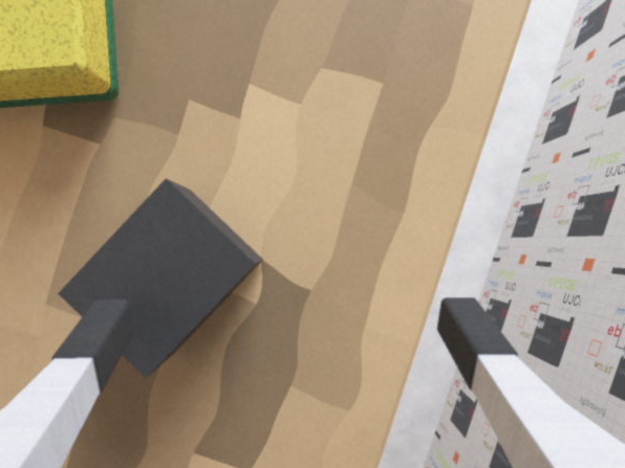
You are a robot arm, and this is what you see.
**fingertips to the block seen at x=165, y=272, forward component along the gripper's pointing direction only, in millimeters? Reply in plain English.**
Depth-wise, along the approach, the block seen at x=165, y=272 lies in front of the fingers by 12 mm.

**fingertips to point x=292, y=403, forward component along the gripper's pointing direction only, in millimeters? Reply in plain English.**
Depth-wise, along the approach, point x=292, y=403 lies in front of the fingers by 18 mm.

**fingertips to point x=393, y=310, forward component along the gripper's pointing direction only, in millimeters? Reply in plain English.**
Depth-wise, along the approach, point x=393, y=310 lies in front of the fingers by 29 mm.

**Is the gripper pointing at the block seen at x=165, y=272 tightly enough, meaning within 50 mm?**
yes

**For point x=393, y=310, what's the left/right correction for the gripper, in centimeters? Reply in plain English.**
Seen from the wrist camera, point x=393, y=310 is offset from the fingertips by 3.6 cm to the right.

